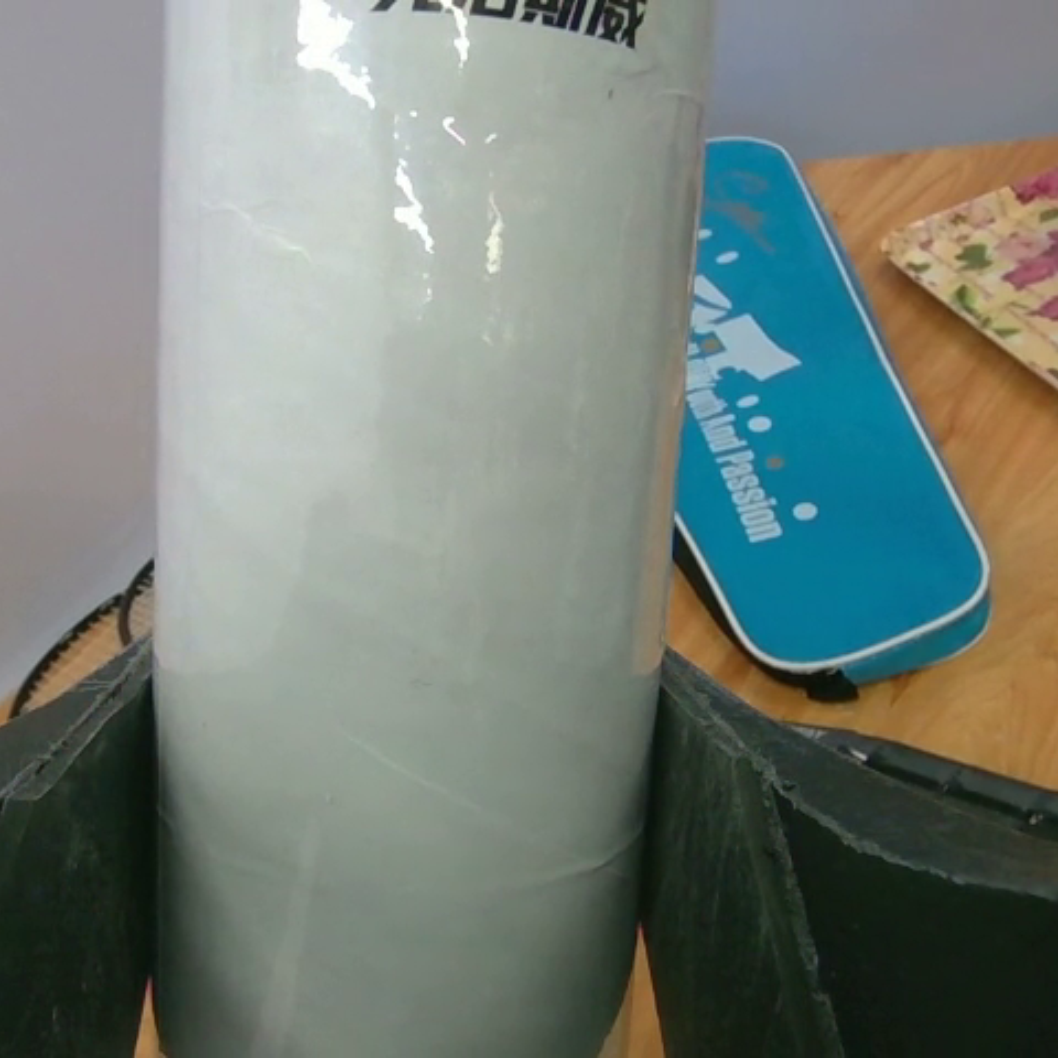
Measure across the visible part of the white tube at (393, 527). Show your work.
True size ≈ 5.5 cm
Edge pixels: (160, 522), (669, 533)
Apparent size = √((669 - 160)² + (533 - 522)²) = 509 px
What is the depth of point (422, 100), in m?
0.085
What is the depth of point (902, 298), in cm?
59.3
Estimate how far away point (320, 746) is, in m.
0.095
